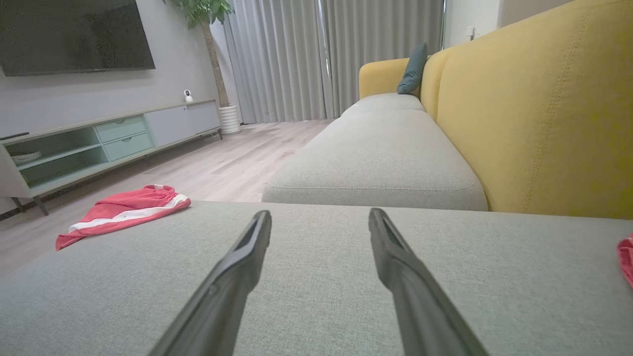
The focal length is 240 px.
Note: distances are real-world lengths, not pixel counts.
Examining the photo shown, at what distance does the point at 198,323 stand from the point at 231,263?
22 mm

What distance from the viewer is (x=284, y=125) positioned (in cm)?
359.5

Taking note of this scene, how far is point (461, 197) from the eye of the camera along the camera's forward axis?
0.525 meters

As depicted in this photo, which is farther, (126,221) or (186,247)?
(126,221)

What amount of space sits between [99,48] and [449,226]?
2.881 meters

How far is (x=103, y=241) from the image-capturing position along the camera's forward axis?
40.9 cm

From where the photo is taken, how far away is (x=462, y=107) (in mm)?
829

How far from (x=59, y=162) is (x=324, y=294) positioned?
2451mm

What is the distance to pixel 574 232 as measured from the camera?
0.957ft

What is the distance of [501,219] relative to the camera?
0.343 meters

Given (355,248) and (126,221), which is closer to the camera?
(355,248)

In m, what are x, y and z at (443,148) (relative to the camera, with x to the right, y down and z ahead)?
(0.382, -0.150, 0.728)

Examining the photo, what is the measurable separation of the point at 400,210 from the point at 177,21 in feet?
11.795

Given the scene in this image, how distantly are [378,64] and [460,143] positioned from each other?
6.921ft

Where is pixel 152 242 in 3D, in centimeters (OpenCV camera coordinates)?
(-25.8, 6.9, 37.7)

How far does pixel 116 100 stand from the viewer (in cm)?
219.5

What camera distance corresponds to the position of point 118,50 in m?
2.091

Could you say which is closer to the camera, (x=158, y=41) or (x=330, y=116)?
(x=158, y=41)

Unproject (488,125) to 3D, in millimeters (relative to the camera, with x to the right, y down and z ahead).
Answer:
(412, -175, 576)

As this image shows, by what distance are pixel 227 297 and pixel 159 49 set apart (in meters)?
3.431

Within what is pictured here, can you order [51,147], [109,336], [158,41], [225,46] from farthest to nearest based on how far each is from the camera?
[225,46], [158,41], [51,147], [109,336]

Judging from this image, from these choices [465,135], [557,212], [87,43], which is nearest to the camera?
[557,212]

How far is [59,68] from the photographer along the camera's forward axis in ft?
5.568
